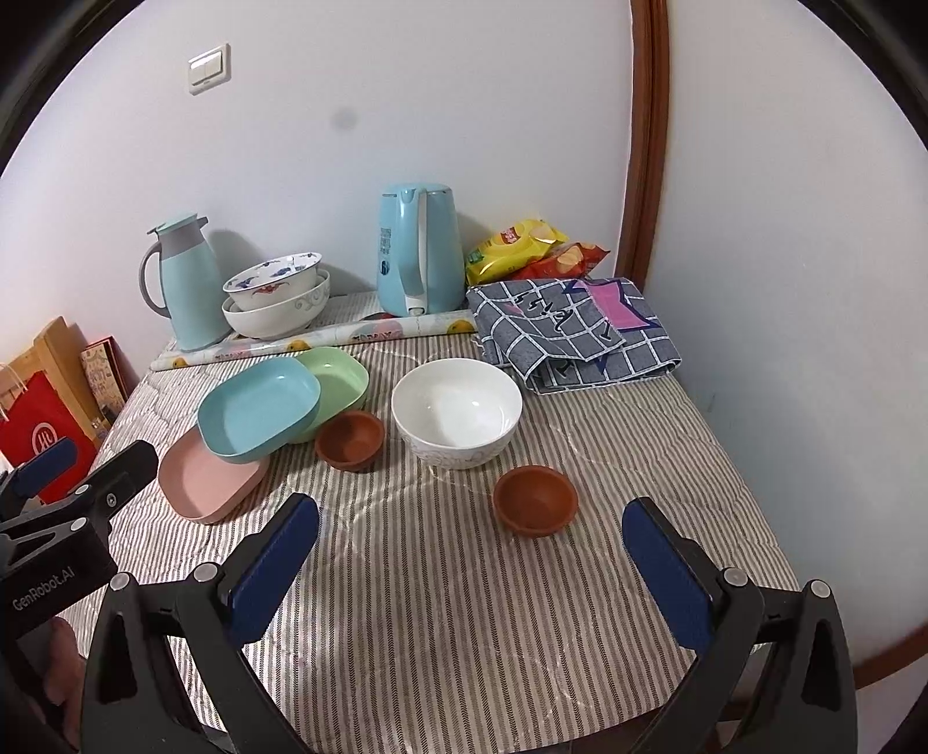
Between the white bowl near (x=457, y=410) and the small brown bowl near (x=535, y=500), the object deeper in the scene is the white bowl.
Measured across, the white bowl near (x=457, y=410) comes to 119 mm.
The distance between the lens and the kettle is 432 mm.
